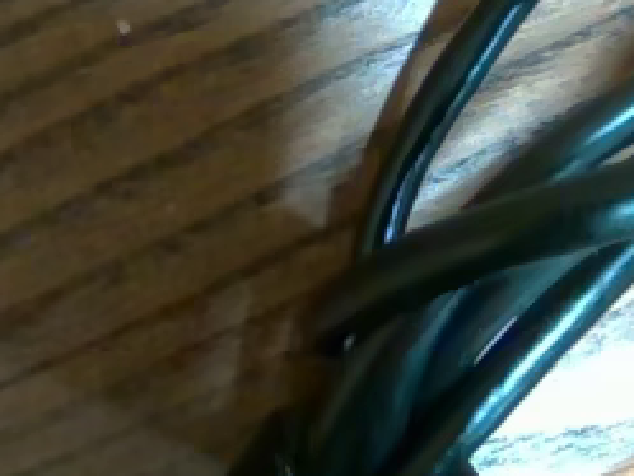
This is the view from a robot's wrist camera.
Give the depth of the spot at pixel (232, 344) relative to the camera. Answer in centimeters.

9.6 centimetres.

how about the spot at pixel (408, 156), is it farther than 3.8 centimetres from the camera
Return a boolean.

True

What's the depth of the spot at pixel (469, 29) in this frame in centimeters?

8.7 centimetres.

